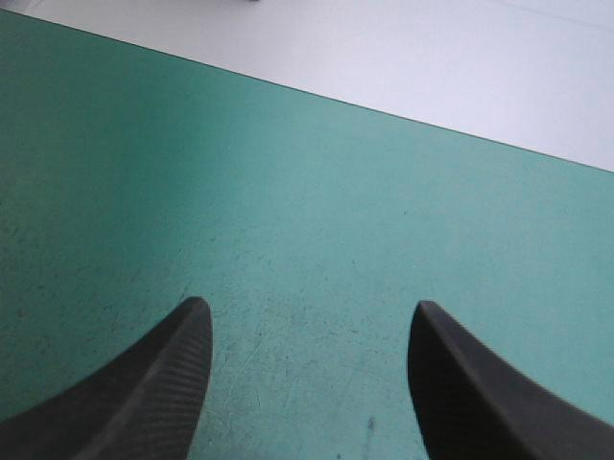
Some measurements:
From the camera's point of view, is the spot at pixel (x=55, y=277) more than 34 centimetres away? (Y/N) Y
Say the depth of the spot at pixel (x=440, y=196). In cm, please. 53.5 centimetres
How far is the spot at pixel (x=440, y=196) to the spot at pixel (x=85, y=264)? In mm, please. 373 millimetres
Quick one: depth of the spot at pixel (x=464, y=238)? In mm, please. 510 millimetres
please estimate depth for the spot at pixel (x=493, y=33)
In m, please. 0.629 metres
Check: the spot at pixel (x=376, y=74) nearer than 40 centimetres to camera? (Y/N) N
